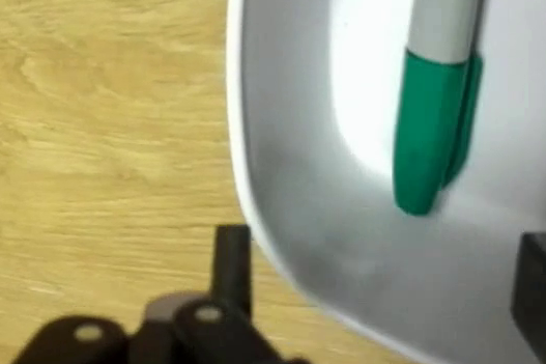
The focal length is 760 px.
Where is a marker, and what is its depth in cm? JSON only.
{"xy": [442, 14], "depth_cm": 21.3}
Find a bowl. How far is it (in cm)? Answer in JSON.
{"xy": [277, 86], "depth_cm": 20.5}
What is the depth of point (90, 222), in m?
0.33
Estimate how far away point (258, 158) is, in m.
0.20
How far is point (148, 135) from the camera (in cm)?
29.3
